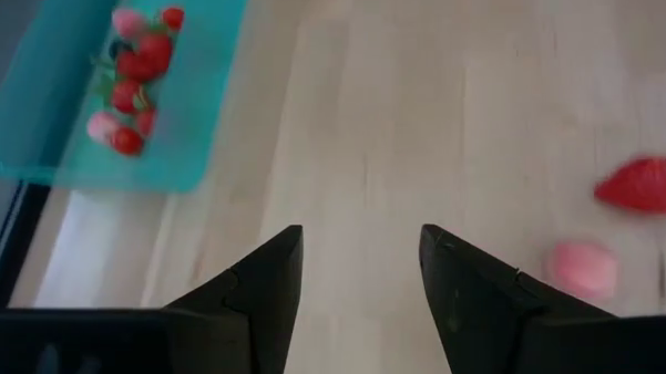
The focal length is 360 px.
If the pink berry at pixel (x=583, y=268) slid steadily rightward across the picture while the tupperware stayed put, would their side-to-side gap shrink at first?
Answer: no
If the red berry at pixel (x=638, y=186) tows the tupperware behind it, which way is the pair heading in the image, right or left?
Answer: right
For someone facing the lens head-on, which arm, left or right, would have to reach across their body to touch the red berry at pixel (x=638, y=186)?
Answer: right
